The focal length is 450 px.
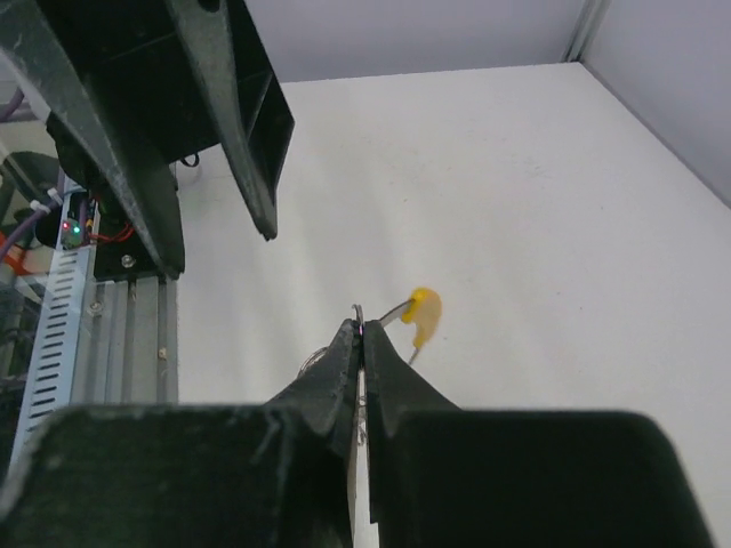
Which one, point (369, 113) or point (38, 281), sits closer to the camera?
point (38, 281)

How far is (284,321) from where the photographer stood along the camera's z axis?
0.439 metres

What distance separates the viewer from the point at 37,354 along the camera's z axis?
406mm

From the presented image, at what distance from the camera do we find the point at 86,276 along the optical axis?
457mm

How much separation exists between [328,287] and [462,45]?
1.840 feet

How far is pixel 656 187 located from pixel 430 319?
40.0 cm

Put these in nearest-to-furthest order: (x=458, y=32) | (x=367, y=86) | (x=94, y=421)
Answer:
(x=94, y=421), (x=367, y=86), (x=458, y=32)

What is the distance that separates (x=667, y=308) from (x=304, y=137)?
0.490m

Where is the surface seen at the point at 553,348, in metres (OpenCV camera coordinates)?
(0.185, 0.071, 0.440)

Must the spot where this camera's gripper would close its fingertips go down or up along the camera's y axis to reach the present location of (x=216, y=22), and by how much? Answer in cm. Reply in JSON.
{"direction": "up", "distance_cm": 10.3}

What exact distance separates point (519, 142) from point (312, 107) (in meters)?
0.306

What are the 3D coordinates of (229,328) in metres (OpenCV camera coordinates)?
(-0.134, 0.050, 0.431)

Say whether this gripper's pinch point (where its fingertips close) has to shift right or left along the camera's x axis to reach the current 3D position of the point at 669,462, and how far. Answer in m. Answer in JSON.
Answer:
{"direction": "right", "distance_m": 0.024}

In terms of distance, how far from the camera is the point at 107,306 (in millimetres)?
439

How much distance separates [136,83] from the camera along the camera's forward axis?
0.176 metres

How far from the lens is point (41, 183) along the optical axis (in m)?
0.700

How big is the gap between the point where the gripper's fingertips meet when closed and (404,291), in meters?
0.322

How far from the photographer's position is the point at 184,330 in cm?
42.6

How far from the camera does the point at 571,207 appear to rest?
565 millimetres

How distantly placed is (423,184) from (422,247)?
106 mm

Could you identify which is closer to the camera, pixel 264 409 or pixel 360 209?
pixel 264 409

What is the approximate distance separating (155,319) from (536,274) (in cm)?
40.3

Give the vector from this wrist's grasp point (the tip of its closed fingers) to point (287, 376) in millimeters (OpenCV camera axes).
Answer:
(-71, 73, 256)

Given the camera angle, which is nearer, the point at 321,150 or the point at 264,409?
the point at 264,409

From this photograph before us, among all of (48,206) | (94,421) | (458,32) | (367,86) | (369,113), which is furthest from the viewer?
(458,32)

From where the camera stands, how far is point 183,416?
34 mm

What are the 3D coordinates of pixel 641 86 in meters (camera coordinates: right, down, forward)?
(0.442, -0.308, 0.708)
